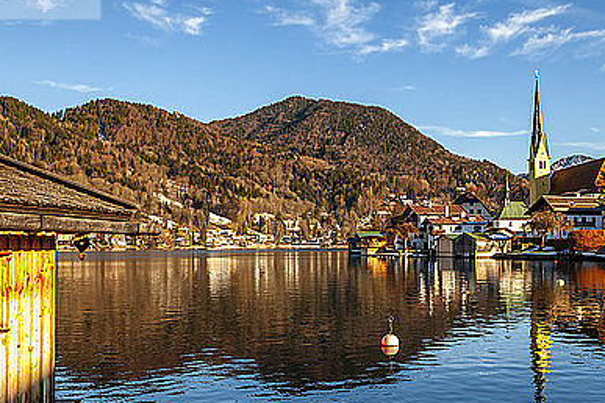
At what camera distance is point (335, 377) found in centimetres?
2939

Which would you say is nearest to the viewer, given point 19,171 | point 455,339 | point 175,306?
point 19,171

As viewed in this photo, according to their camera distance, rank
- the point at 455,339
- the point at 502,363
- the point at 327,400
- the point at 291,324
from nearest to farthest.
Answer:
the point at 327,400
the point at 502,363
the point at 455,339
the point at 291,324

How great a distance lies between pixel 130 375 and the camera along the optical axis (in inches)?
1203

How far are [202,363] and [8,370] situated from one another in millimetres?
20593

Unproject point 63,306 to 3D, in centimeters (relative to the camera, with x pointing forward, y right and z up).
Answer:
(5935, -2292, -1021)

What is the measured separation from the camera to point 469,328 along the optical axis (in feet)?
144

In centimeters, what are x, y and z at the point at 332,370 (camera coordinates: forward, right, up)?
(3068, 154, -868)

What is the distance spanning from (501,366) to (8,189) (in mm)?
26132

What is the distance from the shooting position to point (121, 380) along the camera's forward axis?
29558 millimetres

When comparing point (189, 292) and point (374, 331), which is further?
point (189, 292)

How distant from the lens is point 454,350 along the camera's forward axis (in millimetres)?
35557

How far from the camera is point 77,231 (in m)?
13.6

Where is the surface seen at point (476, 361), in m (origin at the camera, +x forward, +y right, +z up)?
(32.29, 9.45, -8.73)

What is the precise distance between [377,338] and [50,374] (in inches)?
1099

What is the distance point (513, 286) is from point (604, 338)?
1549 inches

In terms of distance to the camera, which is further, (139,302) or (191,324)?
(139,302)

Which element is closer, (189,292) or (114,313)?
(114,313)

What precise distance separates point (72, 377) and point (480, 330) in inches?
1077

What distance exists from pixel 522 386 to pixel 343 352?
11412 mm

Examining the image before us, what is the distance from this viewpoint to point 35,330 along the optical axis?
14.0 m

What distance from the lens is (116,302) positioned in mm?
63364

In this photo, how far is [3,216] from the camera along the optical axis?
11.7 m
